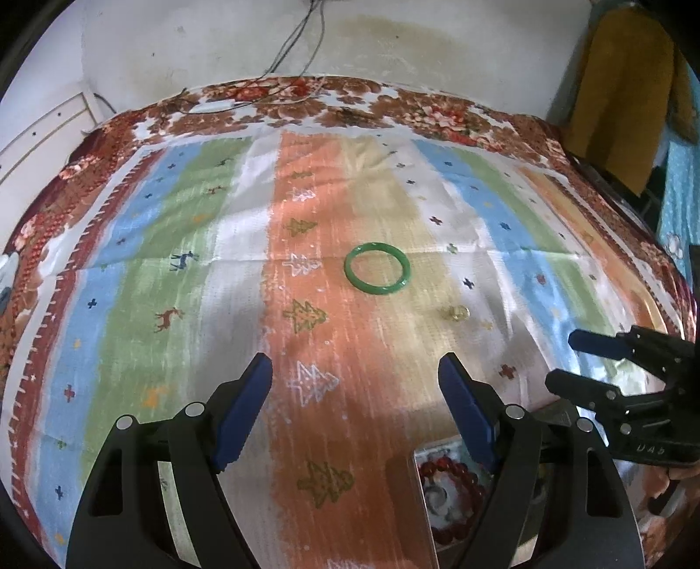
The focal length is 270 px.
depth from camera for the surface at [506, 463] Answer: 5 centimetres
Need depth of the surface at [129, 278] from the camera. Answer: 24 centimetres
What depth does the camera see the surface at [283, 453] at? Answer: 17 centimetres
Checking: how far is the surface at [134, 321] from my camera right now? Answer: 21 centimetres
Depth check: is the surface at [438, 299] in front of the surface at [397, 432] from the camera's point of view? Yes or no? Answer: no
please estimate depth for the surface at [334, 316] Answer: 26 centimetres
